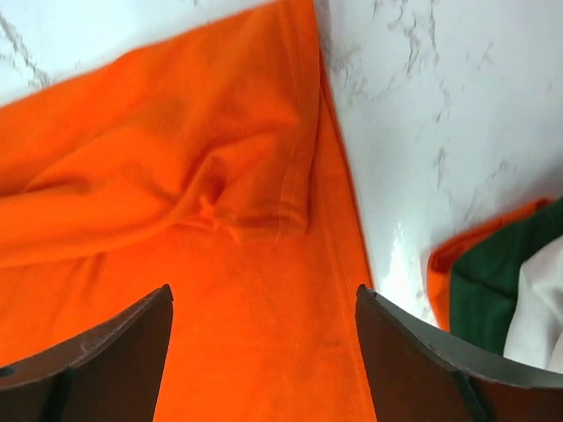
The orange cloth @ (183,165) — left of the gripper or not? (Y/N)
Y
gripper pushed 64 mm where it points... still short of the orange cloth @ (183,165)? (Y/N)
Y
